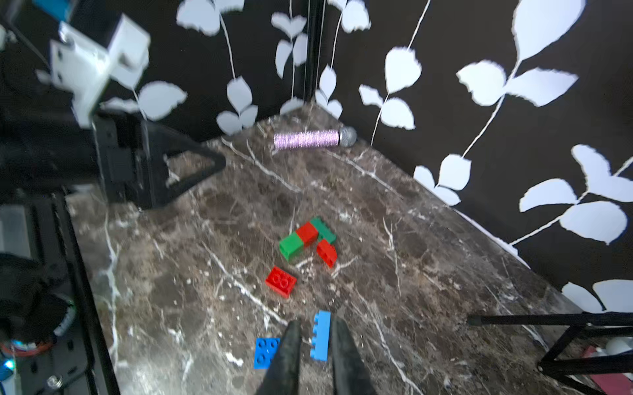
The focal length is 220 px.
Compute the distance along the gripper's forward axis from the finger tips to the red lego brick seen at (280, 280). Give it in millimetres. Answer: 238mm
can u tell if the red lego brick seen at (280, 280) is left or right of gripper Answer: left
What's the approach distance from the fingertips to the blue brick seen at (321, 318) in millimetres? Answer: 183mm
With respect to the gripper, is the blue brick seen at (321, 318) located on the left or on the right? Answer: right
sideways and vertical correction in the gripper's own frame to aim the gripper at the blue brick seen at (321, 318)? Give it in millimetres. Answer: right 12mm, down 232mm
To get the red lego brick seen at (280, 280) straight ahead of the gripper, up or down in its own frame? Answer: down
